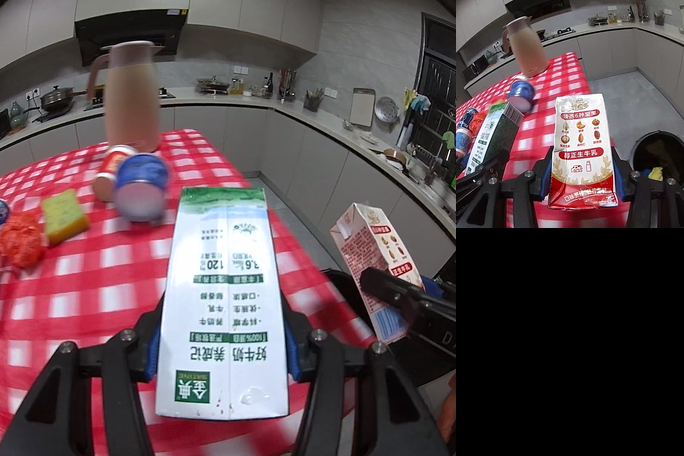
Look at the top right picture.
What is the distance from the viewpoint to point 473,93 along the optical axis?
1.82m

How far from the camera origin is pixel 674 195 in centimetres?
4.2

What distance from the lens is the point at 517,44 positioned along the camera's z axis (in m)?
0.41

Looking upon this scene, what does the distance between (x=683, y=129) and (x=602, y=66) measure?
141.8 centimetres

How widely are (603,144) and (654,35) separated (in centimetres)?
160.4

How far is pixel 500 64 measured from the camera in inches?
62.73

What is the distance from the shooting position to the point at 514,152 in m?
0.25

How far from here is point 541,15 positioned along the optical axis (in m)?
1.57

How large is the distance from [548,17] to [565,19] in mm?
295

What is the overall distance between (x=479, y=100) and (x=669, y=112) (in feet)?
5.75

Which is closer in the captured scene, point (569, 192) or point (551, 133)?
point (569, 192)

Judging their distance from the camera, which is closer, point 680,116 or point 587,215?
point 587,215

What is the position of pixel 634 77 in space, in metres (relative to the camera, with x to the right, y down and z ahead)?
(1.005, -0.588, 1.749)

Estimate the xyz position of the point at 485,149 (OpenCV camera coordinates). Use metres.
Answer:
(-0.104, 0.042, 0.126)

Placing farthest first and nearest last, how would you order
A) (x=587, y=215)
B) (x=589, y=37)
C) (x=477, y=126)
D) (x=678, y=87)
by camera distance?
(x=589, y=37) > (x=678, y=87) > (x=477, y=126) > (x=587, y=215)

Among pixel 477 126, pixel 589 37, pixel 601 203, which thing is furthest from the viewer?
pixel 589 37

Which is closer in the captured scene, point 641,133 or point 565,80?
point 565,80

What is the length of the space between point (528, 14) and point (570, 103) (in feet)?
7.16

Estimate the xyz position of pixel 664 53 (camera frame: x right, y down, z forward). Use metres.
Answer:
(1.023, -0.683, 0.982)

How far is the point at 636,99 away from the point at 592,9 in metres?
1.64

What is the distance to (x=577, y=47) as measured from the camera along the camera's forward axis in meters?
1.55

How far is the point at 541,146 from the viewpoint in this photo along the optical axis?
241 mm

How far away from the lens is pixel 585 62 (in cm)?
172.2
